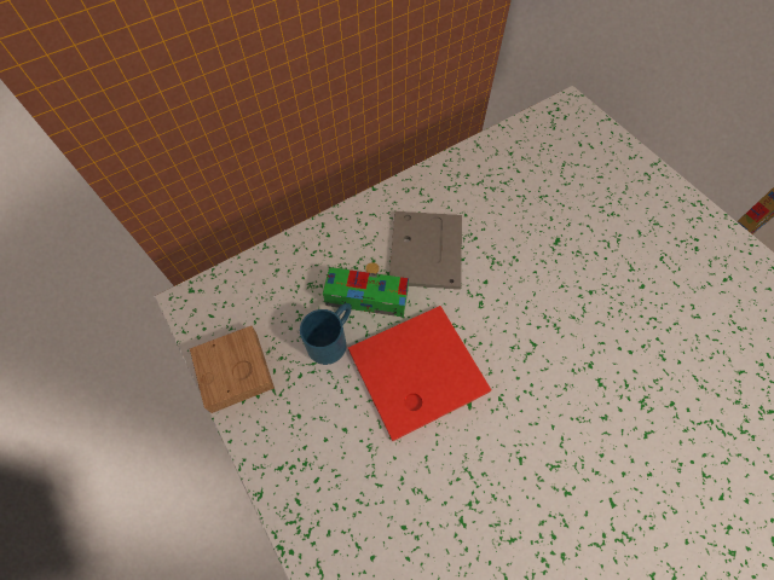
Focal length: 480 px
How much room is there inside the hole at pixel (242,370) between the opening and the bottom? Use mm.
7
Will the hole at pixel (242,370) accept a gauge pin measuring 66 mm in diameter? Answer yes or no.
no
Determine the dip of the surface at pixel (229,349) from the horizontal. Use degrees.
0
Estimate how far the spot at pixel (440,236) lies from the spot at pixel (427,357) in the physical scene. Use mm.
250
